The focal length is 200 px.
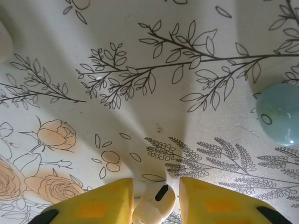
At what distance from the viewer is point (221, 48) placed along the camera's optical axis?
6.4cm

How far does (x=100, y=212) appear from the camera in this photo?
6.6 cm

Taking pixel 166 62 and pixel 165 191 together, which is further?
pixel 165 191

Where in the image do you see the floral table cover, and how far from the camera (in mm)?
(143, 52), 67 mm

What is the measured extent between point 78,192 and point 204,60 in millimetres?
94

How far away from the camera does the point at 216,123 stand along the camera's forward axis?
0.252 feet

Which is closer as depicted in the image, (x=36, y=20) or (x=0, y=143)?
(x=36, y=20)

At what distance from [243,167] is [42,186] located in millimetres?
105

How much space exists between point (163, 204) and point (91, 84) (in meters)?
0.061

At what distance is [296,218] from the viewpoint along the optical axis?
97mm

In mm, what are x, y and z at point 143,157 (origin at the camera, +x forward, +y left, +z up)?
(90, 3, -21)

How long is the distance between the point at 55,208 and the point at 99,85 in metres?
0.045

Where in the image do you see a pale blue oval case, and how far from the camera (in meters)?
(285, 113), 0.060 meters

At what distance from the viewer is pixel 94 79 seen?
0.244 ft

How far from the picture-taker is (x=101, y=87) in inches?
2.97

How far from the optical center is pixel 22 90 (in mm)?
80

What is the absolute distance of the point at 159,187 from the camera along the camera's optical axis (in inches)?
3.67

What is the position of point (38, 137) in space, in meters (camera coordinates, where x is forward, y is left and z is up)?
(0.092, 0.052, -0.012)

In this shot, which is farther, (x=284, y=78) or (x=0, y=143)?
(x=0, y=143)
